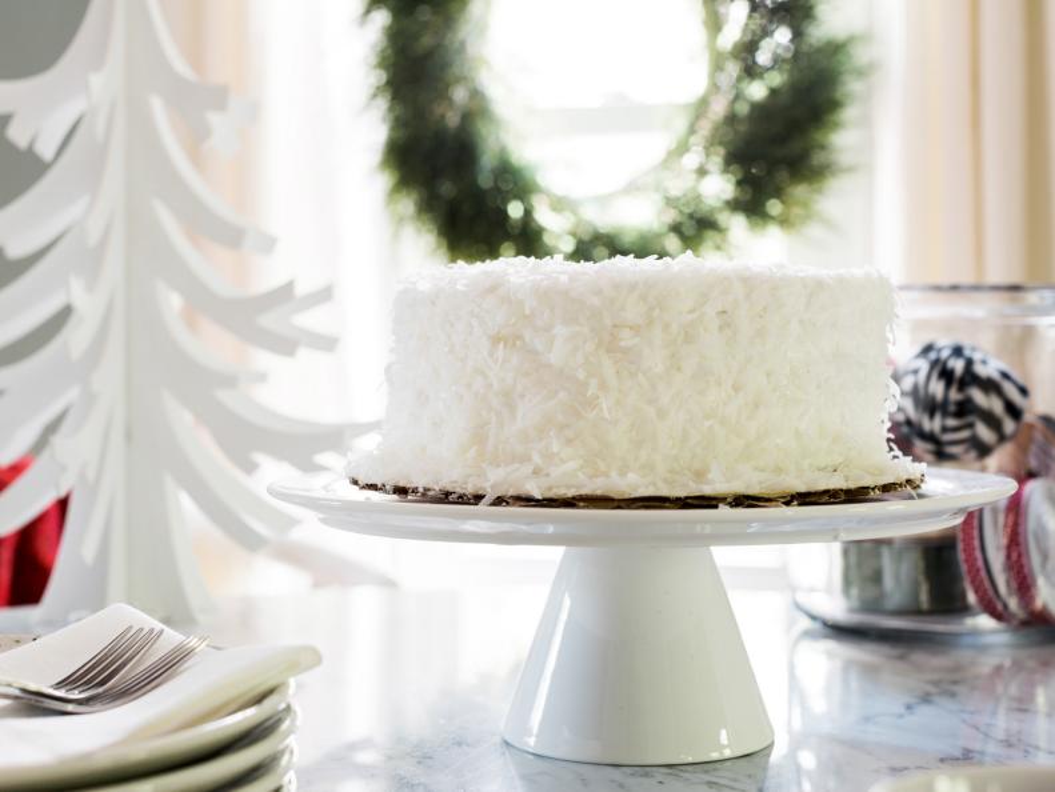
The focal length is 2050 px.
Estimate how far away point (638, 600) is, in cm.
87.9
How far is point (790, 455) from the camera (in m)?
0.880
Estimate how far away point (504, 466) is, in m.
0.861
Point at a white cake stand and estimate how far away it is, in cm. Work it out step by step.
Location: (643, 607)
Endpoints: (275, 495), (1011, 490)
Size in pixels = √((1011 − 275)² + (495 − 490)²) = 736 px
True size ≈ 31.1 cm
Distance from the camera = focal length × true size ÷ size in pixels = 2050 × 31.1 ÷ 736 = 86.6 cm
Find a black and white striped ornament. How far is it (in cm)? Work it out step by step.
Location: (958, 402)
Endpoints: (902, 394), (1024, 411)
Size in pixels = √((1024 − 902)² + (411 − 394)²) = 123 px
True size ≈ 6.6 cm
Distance from the camera = focal length × true size ÷ size in pixels = 2050 × 6.6 ÷ 123 = 110.0 cm
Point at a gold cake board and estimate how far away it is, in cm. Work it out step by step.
Location: (640, 500)
Endpoints: (352, 484), (920, 484)
Size in pixels = 920 − 352 = 568 px
True size ≈ 23.4 cm
Distance from the camera = focal length × true size ÷ size in pixels = 2050 × 23.4 ÷ 568 = 84.5 cm
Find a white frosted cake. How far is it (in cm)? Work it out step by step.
Location: (636, 380)
Endpoints: (388, 384), (888, 376)
Size in pixels = √((888 − 388)² + (384 − 376)²) = 500 px
True size ≈ 21.3 cm
Distance from the camera = focal length × true size ÷ size in pixels = 2050 × 21.3 ÷ 500 = 87.3 cm
